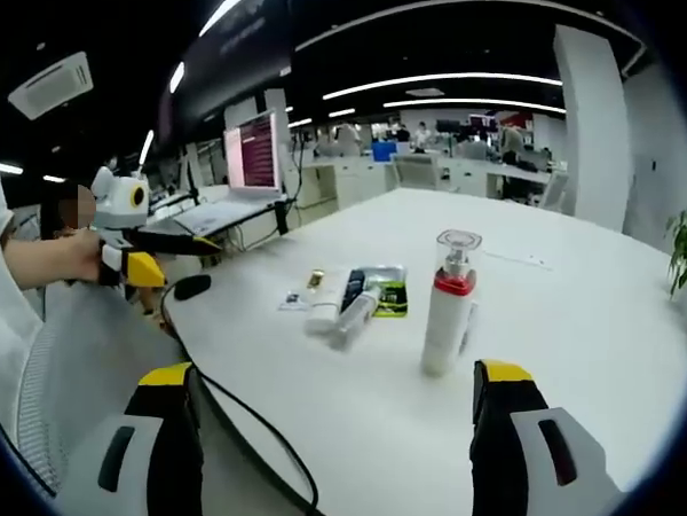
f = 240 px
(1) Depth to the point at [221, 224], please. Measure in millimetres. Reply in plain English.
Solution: The camera is separated from the point at [221, 224] by 515 millimetres.
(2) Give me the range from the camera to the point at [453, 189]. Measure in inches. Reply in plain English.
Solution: The point at [453, 189] lies at roughly 79.4 inches from the camera.
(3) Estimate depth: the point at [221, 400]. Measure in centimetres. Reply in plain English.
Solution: Measured from the camera, the point at [221, 400] is 23.7 centimetres away.
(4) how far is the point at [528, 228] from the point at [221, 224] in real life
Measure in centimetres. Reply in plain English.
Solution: Measured in 3D, the distance from the point at [221, 224] to the point at [528, 228] is 88.9 centimetres.
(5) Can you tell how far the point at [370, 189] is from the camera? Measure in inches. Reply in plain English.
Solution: Relative to the camera, the point at [370, 189] sits at a depth of 109.9 inches.
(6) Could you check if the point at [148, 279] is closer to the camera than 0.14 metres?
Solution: No
